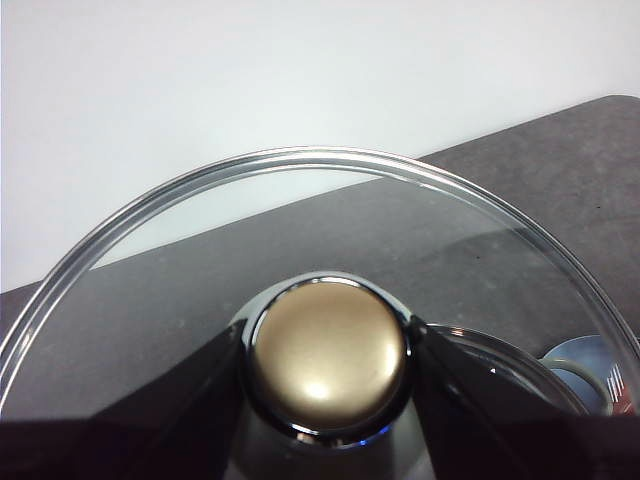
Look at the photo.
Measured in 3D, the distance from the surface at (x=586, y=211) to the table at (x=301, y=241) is 46.6 cm.
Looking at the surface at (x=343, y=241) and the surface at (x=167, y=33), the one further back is the surface at (x=343, y=241).
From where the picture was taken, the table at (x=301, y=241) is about 75.9 cm away.
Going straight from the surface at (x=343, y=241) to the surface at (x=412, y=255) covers 11.6 cm.
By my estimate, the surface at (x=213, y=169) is 19.2 cm from the camera.
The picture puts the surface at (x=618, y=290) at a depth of 60.8 cm.
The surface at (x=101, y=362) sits 60.5 cm from the camera.
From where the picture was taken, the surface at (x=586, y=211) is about 74.0 cm away.
